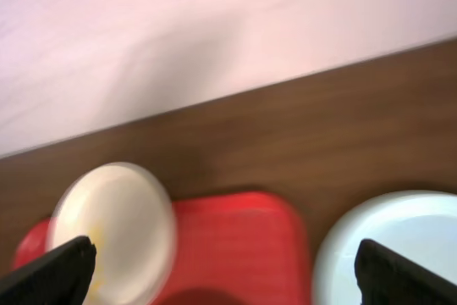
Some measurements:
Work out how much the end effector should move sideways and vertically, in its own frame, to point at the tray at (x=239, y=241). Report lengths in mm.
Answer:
The sideways and vertical offset from the gripper's axis to the tray at (x=239, y=241) is 16 millimetres to the right and 147 millimetres down.
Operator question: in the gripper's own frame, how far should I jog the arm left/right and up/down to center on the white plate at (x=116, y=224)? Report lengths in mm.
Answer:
To center the white plate at (x=116, y=224) on the tool axis, the gripper moves 145 millimetres to the left and 170 millimetres down.
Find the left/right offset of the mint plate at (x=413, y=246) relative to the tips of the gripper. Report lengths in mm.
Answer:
For the mint plate at (x=413, y=246): 167 millimetres to the right.
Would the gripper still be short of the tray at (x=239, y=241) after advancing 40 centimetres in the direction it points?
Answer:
nope
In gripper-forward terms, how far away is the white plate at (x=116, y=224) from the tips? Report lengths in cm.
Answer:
22 centimetres or so.
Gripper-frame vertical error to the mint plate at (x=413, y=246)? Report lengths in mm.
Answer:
The up/down move of the end effector in its own frame that lines it up with the mint plate at (x=413, y=246) is 104 millimetres down.
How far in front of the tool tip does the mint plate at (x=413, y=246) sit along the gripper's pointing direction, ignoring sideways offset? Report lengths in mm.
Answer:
Approx. 113 millimetres.
